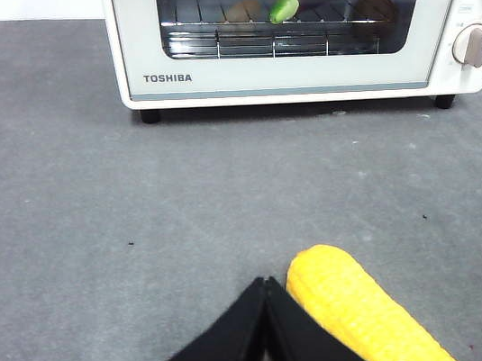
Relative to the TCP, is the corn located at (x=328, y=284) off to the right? yes
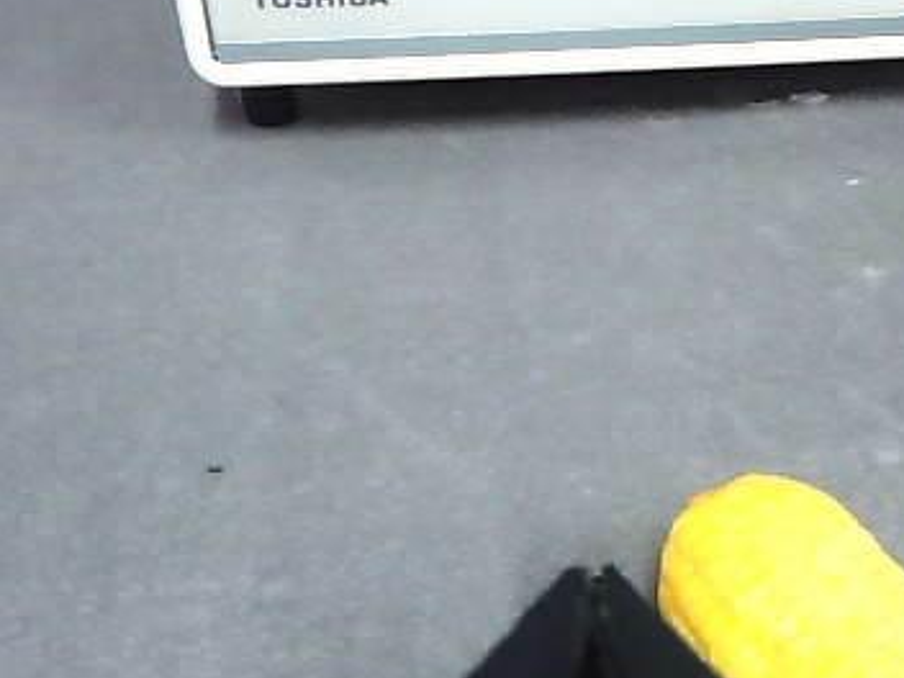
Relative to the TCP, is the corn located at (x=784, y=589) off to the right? yes
